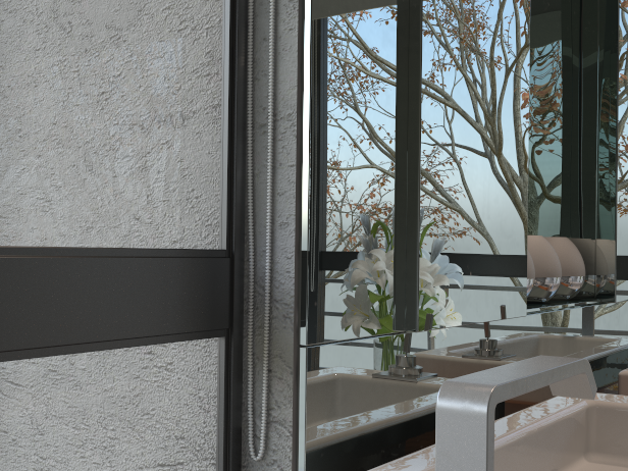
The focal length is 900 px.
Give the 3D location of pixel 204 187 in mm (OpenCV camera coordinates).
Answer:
(-630, -278, 5181)

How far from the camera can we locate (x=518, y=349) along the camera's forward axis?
4.86 feet

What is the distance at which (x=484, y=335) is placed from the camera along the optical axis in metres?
1.36

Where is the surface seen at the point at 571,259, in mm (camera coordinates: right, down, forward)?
(523, 49, 1854)

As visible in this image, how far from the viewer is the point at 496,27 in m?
1.35

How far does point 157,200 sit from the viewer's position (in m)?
5.25

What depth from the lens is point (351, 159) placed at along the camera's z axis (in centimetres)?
103

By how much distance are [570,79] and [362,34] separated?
3.51ft

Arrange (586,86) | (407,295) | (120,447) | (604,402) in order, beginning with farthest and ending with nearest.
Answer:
(120,447) > (586,86) > (604,402) > (407,295)

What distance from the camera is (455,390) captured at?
0.65 meters

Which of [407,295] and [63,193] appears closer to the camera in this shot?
[407,295]

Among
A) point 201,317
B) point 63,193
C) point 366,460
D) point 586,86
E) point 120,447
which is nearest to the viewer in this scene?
point 201,317

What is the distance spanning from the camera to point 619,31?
1.93m

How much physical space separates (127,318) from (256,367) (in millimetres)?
187

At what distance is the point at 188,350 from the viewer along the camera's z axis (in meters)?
4.89

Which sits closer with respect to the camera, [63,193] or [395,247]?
[395,247]

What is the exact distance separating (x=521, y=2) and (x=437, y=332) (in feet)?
1.85

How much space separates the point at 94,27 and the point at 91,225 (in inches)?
44.3

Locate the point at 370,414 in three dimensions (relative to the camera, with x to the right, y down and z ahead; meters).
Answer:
(0.07, 0.21, 1.07)

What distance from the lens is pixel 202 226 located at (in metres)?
5.08

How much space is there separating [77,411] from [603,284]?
3.78 m

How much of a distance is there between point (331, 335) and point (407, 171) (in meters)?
0.26

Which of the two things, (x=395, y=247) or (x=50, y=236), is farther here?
(x=50, y=236)
